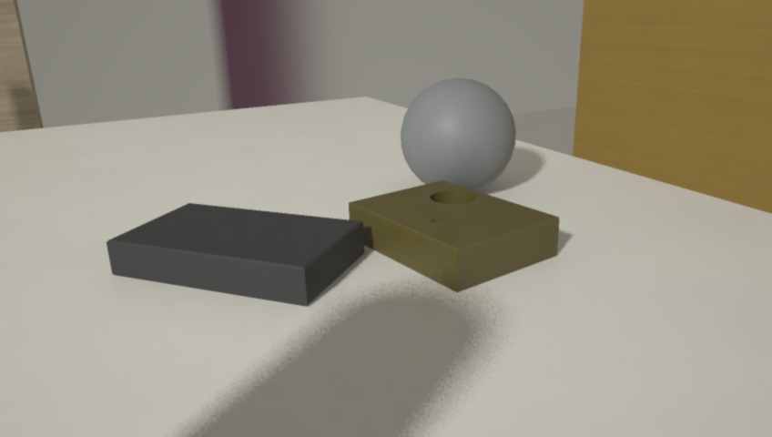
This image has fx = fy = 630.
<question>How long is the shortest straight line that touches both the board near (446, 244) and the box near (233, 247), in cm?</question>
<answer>0.6</answer>
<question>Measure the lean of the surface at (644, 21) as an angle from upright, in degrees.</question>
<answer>0</answer>
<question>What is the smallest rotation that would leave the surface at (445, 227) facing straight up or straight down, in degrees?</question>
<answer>1</answer>
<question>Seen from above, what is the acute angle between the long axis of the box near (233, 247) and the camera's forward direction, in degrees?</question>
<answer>68</answer>
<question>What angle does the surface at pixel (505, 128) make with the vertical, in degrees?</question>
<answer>14</answer>
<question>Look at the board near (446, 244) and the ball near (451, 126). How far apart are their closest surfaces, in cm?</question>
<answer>1.0</answer>
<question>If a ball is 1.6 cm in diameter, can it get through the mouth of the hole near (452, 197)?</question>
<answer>Yes</answer>
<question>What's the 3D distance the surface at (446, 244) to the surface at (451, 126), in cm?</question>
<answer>10.5</answer>
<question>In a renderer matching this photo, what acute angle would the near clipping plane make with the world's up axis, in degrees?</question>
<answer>19</answer>
